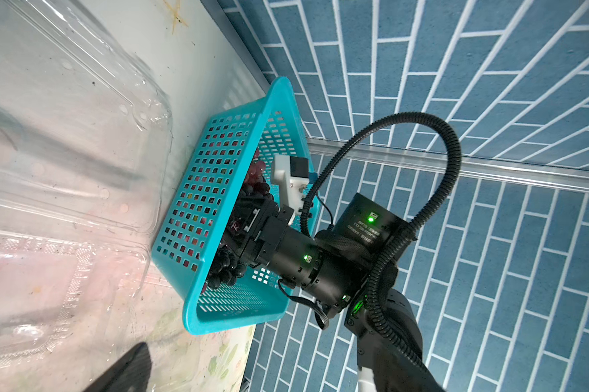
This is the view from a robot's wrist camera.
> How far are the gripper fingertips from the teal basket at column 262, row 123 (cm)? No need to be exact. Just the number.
19
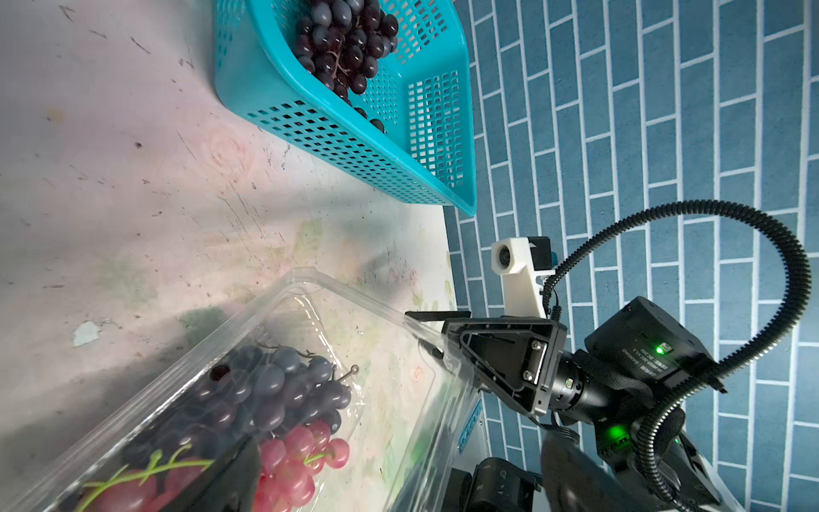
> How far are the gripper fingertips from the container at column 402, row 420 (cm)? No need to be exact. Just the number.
34
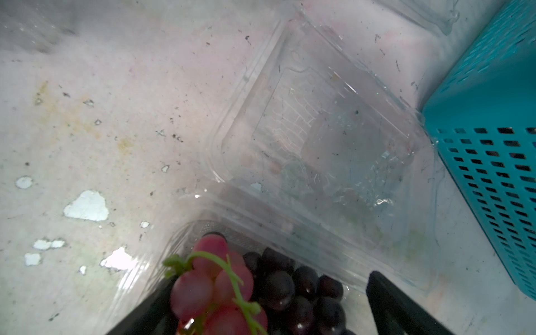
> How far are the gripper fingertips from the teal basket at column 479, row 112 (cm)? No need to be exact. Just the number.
18
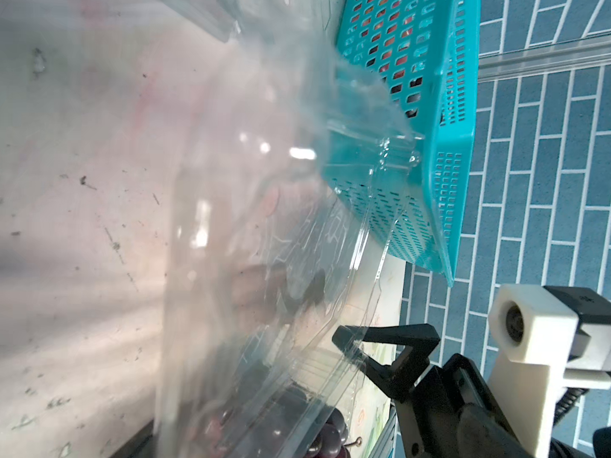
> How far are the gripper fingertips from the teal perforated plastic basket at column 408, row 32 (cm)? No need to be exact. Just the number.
22
